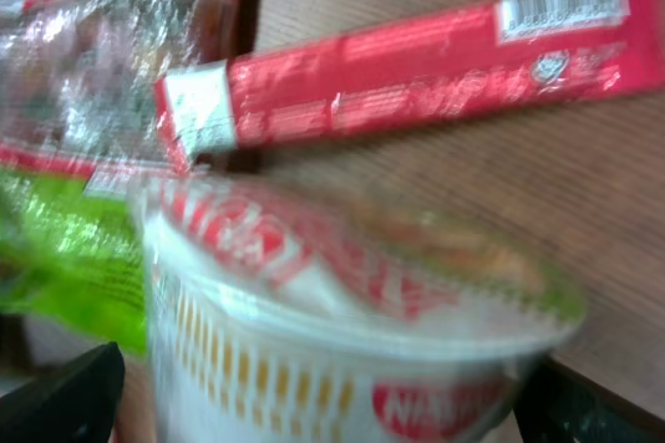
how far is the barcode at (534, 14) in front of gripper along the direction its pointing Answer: 52 millimetres.
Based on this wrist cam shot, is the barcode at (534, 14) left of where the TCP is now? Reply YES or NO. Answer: NO.
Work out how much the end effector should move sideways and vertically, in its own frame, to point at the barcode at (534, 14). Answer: Right: 60 millimetres, up: 76 millimetres.
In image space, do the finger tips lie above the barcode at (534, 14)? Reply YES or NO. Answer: NO.
